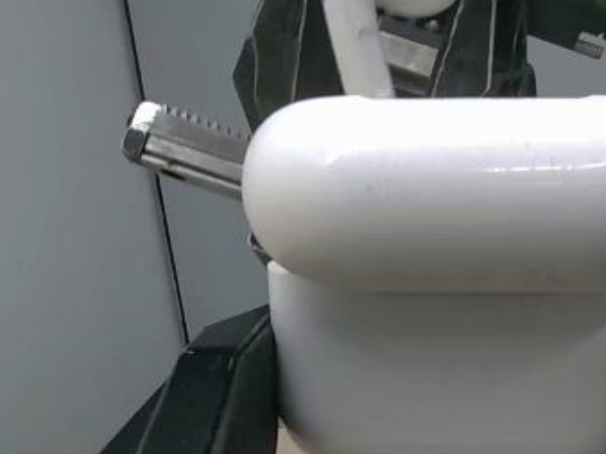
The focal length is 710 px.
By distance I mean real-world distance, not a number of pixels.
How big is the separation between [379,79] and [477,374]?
62mm

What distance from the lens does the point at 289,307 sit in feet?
0.28

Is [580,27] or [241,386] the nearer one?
[241,386]

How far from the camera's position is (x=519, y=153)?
0.07 meters

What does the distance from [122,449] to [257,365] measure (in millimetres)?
22

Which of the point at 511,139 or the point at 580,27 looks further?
the point at 580,27

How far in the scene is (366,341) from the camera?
3.32 inches

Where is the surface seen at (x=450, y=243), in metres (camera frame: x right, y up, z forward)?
(0.015, -0.002, 0.071)

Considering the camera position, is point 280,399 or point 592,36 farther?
point 592,36

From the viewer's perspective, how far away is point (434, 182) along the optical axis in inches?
2.77

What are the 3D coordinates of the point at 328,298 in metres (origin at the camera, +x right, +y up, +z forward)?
(0.003, -0.009, 0.084)

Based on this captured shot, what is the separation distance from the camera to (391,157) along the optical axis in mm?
72

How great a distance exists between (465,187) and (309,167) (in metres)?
0.02

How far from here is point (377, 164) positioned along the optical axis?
0.07 metres

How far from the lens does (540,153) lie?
0.226 ft

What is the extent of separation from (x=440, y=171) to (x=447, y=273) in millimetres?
11

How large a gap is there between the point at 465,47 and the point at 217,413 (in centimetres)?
9.5

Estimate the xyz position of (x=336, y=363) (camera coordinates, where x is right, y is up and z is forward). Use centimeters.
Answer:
(0.4, -1.7, 8.6)

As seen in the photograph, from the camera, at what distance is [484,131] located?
7.1 centimetres

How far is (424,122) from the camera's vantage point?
0.07m
